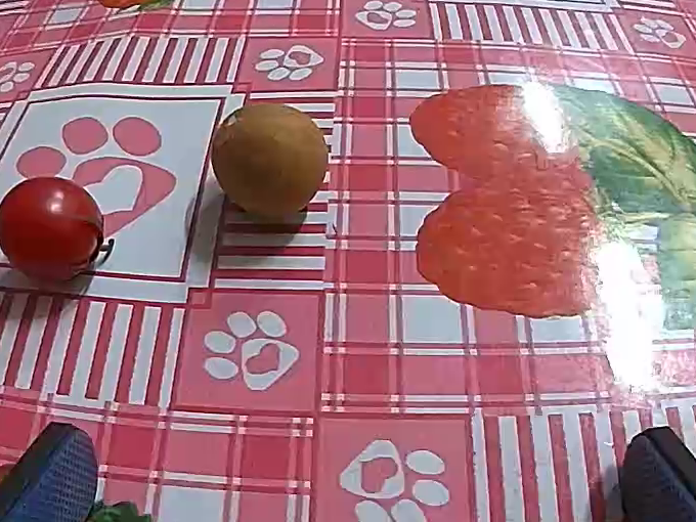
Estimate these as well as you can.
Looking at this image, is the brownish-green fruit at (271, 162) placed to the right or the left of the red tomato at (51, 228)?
Right
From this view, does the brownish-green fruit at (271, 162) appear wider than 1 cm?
Yes
